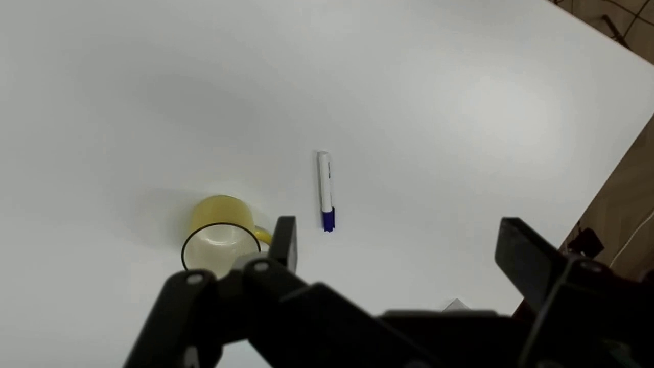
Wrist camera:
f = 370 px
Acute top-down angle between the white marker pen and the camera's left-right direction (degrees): 88
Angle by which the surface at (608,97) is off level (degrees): 0
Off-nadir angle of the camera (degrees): 30
